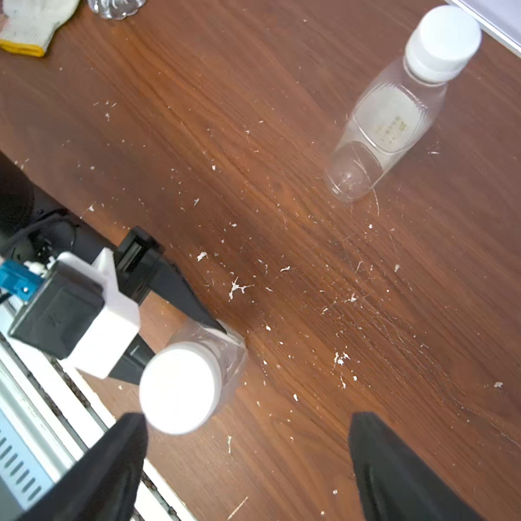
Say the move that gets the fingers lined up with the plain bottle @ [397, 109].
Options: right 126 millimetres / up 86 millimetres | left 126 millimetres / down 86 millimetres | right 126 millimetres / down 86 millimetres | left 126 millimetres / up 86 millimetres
right 126 millimetres / up 86 millimetres
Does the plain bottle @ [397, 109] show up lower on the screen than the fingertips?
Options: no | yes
no
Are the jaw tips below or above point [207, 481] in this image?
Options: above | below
above
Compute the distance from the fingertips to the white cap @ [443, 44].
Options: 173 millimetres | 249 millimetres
249 millimetres
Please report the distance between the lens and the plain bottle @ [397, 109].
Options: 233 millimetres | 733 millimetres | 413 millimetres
233 millimetres
